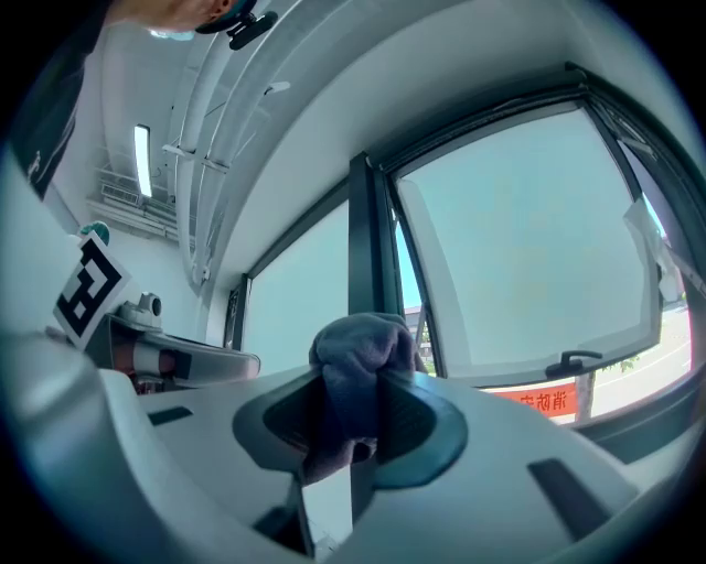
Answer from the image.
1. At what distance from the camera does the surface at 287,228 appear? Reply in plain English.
Estimated at 100.2 centimetres.
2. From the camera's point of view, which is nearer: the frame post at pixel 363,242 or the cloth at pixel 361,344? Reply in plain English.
Looks like the cloth.
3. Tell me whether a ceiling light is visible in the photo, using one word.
Yes
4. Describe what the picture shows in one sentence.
A gripper holds a crumpled dark grey-purple cloth in front of large dark-framed windows in a white room with pipes along the ceiling, with part of a person at the upper left.
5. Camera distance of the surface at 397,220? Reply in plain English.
Around 52.2 centimetres.
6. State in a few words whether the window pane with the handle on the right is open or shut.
Open, tilted outward
